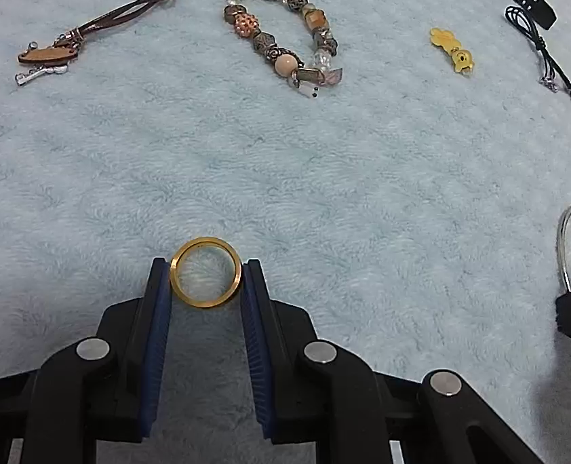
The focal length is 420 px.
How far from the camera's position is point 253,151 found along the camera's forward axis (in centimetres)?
15.1

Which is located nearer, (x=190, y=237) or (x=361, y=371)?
(x=361, y=371)

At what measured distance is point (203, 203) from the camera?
0.451ft

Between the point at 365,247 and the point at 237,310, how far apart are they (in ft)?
0.168

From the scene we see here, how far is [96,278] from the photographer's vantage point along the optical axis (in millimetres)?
118

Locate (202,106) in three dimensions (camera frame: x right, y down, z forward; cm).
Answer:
(-3.1, -4.8, 15.3)

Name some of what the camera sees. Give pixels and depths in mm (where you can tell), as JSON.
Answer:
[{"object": "beaded bracelet", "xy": [281, 33]}, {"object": "brown cord pendant", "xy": [105, 20]}, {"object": "yellow charm", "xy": [454, 50], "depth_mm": 210}, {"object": "pale blue blanket", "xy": [139, 155], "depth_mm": 138}, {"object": "small gold ring", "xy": [207, 272]}]

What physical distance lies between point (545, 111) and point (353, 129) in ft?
0.502

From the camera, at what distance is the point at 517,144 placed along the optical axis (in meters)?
0.197

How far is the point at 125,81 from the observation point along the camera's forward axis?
0.149 meters

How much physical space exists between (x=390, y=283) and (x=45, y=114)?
142 mm

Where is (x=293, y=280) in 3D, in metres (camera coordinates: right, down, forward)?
(0.003, 0.016, 0.135)

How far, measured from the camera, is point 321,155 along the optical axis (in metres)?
0.158

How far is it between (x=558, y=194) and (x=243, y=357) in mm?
185

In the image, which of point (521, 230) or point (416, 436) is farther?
point (521, 230)

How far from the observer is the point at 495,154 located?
188mm

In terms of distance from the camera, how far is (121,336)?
8.3cm

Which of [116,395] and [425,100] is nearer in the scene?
[116,395]
